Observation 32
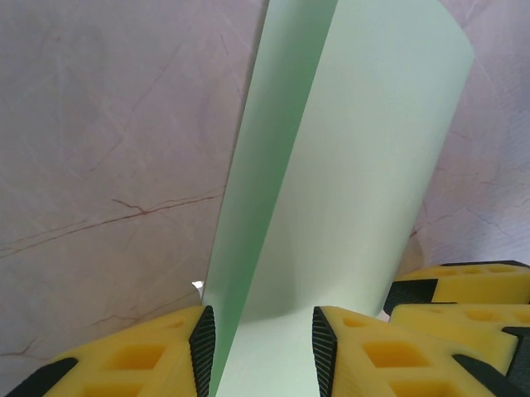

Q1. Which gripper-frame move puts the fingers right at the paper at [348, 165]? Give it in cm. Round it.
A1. right 3, up 4 and forward 3

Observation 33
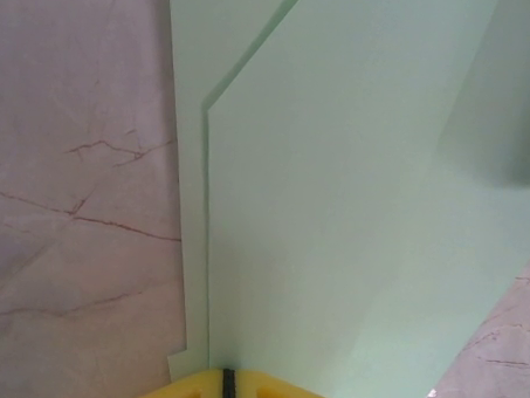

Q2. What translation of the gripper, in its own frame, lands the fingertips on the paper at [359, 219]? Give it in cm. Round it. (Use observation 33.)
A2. right 3, up 3 and forward 2

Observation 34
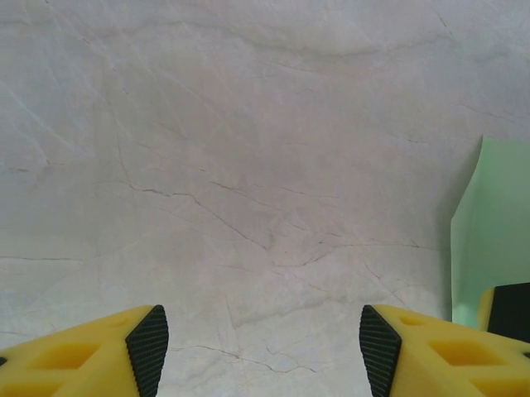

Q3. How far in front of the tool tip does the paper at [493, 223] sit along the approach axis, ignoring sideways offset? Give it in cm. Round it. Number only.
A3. 15

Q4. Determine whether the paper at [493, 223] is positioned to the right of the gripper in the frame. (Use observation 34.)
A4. yep

